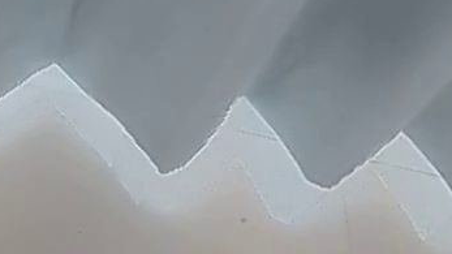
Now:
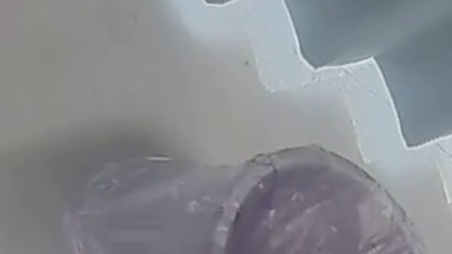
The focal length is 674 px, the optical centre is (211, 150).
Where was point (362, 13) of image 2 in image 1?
[368, 101]
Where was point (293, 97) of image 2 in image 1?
[318, 221]
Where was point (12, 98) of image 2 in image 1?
out of view
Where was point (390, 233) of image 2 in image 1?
out of view
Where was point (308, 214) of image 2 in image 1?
out of view
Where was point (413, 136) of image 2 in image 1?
out of view
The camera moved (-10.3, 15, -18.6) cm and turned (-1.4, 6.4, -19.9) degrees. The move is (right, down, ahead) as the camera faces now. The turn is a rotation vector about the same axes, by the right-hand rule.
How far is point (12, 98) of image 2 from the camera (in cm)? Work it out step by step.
Same point in image 1: out of view, so can't triangulate
Depth ≈ 61.8 cm
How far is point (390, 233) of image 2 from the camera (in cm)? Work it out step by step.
Same point in image 1: out of view, so can't triangulate
Depth ≈ 51.2 cm
